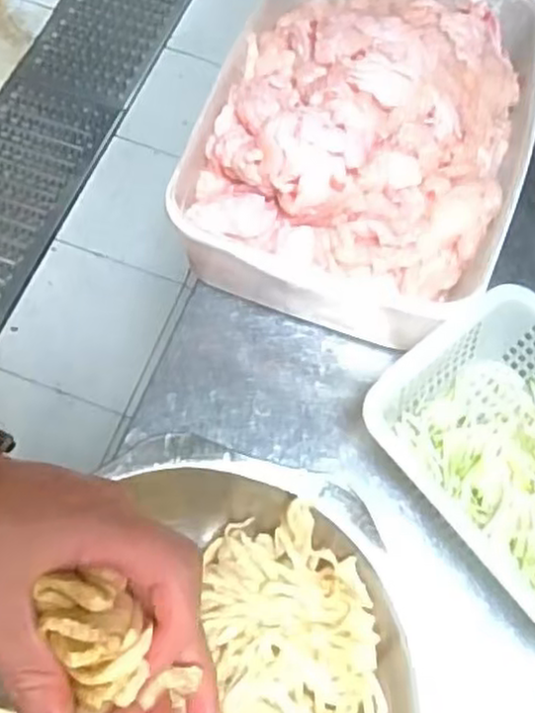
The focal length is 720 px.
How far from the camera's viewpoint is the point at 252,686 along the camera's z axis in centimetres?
53.3

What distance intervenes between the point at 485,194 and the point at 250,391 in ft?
0.875

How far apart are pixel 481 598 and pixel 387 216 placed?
31.4 centimetres

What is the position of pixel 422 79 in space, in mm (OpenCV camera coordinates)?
(136, -242, 603)

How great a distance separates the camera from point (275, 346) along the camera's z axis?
652 mm

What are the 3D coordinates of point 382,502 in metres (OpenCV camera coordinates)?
(0.095, 0.118, 0.614)

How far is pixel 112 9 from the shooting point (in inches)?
67.78

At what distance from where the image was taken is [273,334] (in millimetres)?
654

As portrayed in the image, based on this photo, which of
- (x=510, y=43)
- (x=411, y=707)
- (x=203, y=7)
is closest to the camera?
(x=411, y=707)

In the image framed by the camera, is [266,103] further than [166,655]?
Yes

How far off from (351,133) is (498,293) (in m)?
0.178

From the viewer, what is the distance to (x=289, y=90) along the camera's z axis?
0.623 meters

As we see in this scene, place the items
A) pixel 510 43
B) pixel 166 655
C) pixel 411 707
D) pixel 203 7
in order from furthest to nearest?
pixel 203 7 > pixel 510 43 > pixel 411 707 > pixel 166 655

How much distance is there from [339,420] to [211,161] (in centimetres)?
25.4

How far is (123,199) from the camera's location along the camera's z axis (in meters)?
1.542

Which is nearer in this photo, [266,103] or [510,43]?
[266,103]

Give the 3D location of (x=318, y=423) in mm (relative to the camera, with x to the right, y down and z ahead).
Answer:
(44, 55, 629)

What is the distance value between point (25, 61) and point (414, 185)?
53.90 inches

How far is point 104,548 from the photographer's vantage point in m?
0.276

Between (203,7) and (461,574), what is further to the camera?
(203,7)

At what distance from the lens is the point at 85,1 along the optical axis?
172.1 centimetres

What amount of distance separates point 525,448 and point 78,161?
129.0 cm

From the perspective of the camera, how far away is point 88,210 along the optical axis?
1534 millimetres
